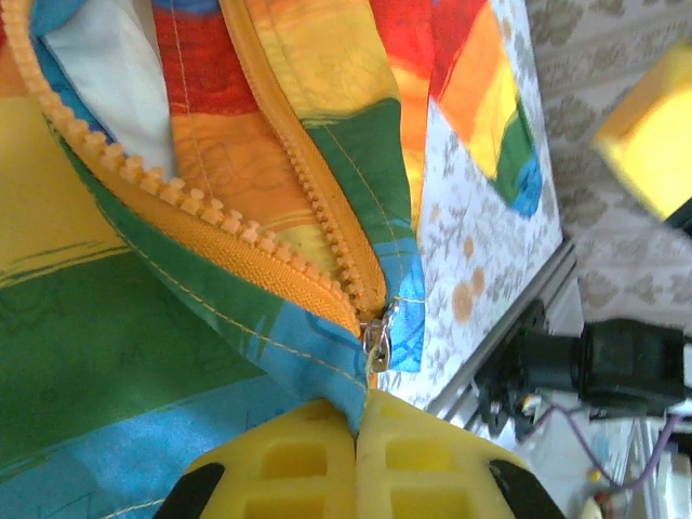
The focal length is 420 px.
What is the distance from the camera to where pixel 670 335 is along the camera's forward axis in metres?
0.371

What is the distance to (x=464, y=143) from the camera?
0.414 meters

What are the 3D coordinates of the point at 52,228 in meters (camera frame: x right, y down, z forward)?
(-0.102, -0.011, 0.144)

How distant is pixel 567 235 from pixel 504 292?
0.294 metres

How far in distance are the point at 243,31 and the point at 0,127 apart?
3.74 inches

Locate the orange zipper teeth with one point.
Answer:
(163, 184)

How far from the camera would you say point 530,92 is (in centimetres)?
57.4

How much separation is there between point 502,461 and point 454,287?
0.329m

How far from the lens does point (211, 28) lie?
173 millimetres

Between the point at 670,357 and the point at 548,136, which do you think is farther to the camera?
the point at 548,136

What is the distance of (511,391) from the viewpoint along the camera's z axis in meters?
0.440

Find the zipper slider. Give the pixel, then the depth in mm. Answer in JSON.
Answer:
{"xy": [375, 338], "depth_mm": 103}

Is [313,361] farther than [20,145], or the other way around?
[20,145]

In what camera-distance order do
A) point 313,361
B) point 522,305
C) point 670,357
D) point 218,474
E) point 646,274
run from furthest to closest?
point 646,274, point 522,305, point 670,357, point 313,361, point 218,474

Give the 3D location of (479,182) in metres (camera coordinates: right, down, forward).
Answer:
(0.135, -0.081, 0.437)

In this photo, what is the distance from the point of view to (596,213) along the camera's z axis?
2.143ft

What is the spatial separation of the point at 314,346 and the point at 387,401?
0.062 ft

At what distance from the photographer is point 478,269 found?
1.389 ft

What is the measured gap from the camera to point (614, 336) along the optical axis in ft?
1.281
